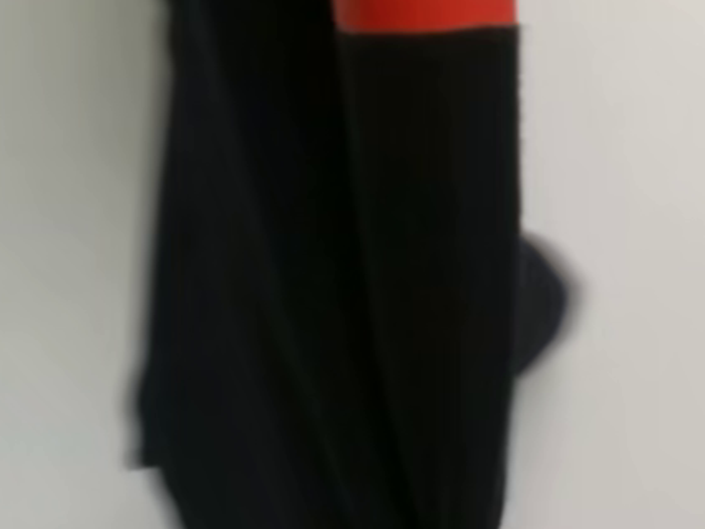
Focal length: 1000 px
How much distance separates the camera from the point at (x=647, y=219), in centimetres? Digits only. 38.9
Compare the depth of the point at (x=684, y=12) and the point at (x=32, y=123). Which is farther? point at (x=684, y=12)
How far is the point at (x=7, y=65) from where the picture was taken, in centimetres? Digits only. 29.4
Tell me the distance from the viewpoint to the point at (x=594, y=146). [centimetres] Digits only. 37.1
